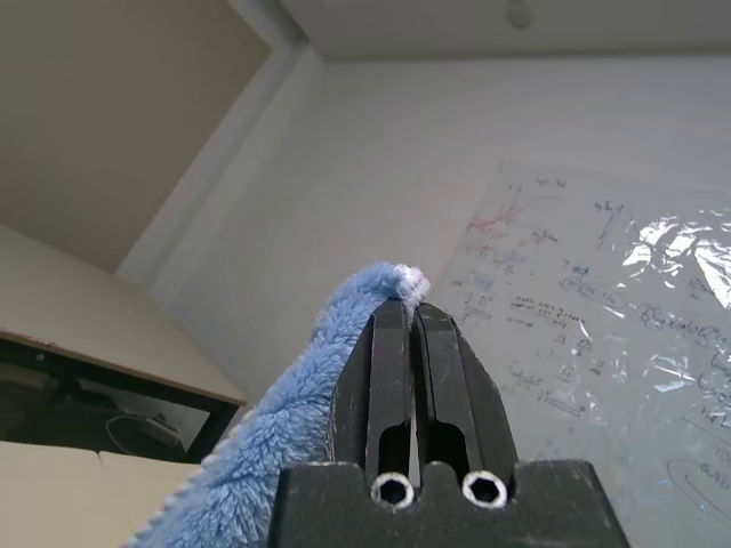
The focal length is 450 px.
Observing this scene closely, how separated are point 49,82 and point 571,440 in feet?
8.32

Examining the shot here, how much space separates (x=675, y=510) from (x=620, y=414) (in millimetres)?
235

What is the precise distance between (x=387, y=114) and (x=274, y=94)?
2.816ft

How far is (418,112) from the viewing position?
85.95 inches

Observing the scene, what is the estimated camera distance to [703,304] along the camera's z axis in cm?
121.3

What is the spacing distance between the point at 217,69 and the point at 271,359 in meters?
1.72

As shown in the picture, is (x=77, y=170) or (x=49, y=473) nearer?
(x=49, y=473)

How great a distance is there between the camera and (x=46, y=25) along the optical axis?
1969 millimetres

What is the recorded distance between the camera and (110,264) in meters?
2.46

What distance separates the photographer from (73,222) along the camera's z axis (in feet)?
7.44

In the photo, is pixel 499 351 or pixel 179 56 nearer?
pixel 499 351

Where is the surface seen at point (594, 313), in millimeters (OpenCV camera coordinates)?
(704, 114, 1349)

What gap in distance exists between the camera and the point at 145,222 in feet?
8.31

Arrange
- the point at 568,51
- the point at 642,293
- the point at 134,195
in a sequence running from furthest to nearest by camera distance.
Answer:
the point at 134,195, the point at 568,51, the point at 642,293

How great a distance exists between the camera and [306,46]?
2766 millimetres

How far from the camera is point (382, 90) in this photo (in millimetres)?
2420

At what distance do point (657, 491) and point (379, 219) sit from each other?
4.447ft

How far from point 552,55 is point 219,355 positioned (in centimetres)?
200.8

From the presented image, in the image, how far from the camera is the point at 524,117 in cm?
182.6

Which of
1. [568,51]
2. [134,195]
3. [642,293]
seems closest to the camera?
[642,293]

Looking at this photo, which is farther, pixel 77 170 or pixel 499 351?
pixel 77 170

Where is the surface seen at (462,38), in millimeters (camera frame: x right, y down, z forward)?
(471, -1100, 2073)

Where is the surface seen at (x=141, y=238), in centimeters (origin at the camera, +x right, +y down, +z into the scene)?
(-124.2, -21.1, 253.8)
